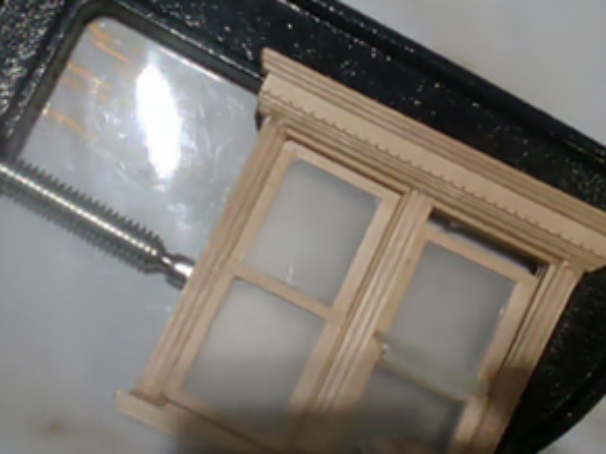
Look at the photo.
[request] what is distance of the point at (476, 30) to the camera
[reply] Around 40.1 centimeters.
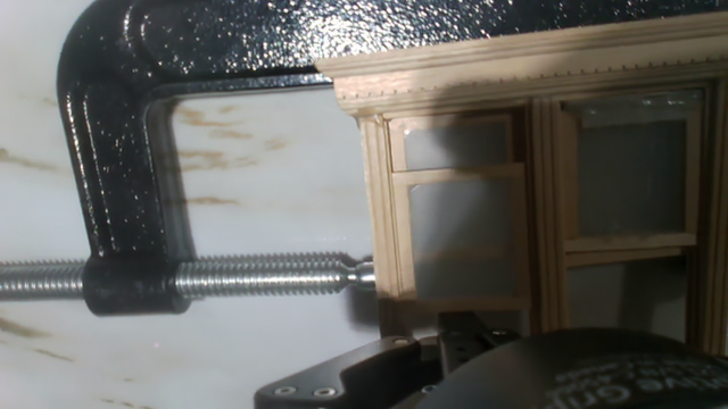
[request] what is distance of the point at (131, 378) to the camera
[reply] Around 25.5 centimeters.
